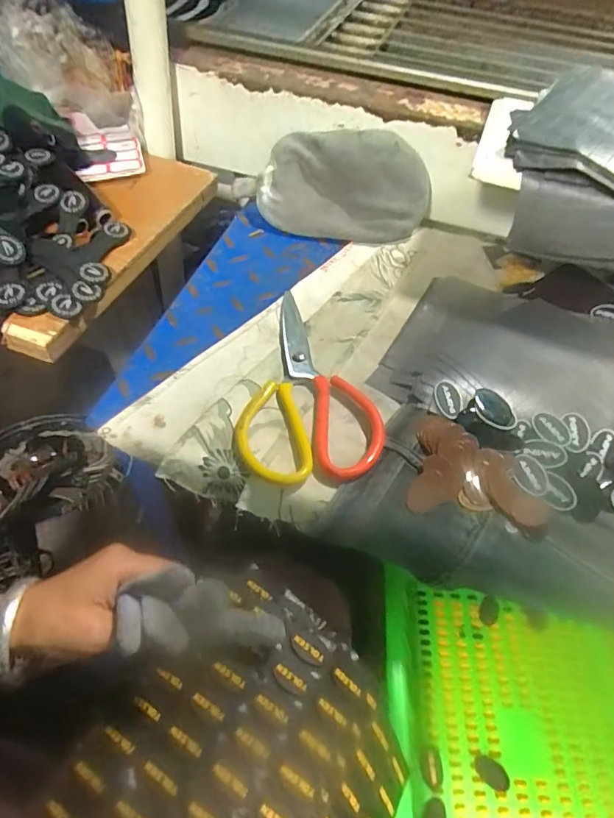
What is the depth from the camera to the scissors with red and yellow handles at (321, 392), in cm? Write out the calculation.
Edge pixels: (289, 290), (289, 487)
Real size across the line of sight ≈ 17.9 cm
Size in the image = 487 - 290 = 197 px
Focal length ≈ 490 px
Depth = focal length × real size / size in the image = 490 × 17.9 / 197 = 44.5 cm
